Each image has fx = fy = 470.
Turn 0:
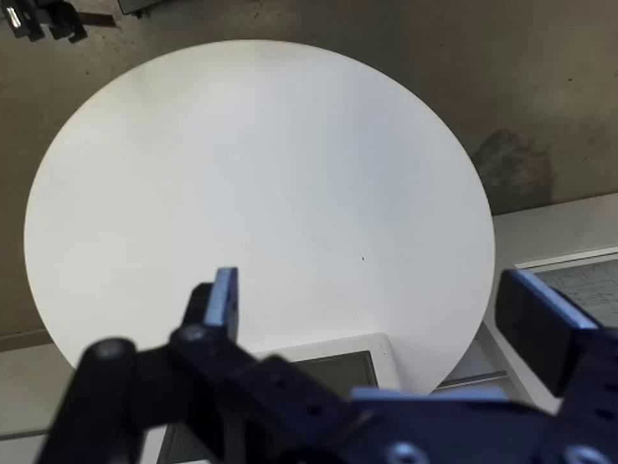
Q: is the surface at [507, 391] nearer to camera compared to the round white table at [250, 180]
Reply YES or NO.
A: NO.
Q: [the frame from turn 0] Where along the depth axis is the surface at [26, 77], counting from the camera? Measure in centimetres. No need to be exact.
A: 144 centimeters.
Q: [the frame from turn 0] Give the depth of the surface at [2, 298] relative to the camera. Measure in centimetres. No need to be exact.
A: 177 centimeters.
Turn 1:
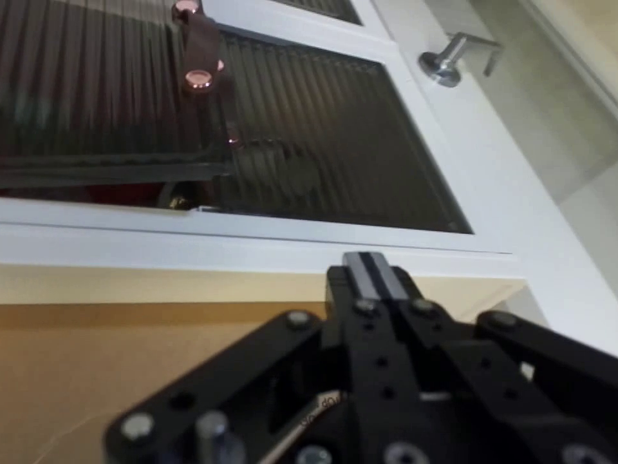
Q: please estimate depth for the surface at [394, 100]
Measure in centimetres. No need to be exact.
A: 47 centimeters.
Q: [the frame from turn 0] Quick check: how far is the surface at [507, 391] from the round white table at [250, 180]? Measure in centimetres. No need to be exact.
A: 82 centimeters.
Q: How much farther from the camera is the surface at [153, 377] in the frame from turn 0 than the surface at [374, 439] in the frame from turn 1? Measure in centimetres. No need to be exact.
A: 3 centimeters.
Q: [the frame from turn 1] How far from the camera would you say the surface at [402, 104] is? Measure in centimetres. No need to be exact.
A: 47 centimeters.
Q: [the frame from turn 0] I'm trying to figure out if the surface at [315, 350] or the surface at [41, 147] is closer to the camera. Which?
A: The surface at [315, 350].
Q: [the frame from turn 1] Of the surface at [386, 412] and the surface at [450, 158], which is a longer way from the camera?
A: The surface at [450, 158].
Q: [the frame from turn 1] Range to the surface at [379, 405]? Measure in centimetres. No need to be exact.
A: 9 centimeters.
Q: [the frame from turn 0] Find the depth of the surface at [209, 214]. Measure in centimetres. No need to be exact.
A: 87 centimeters.
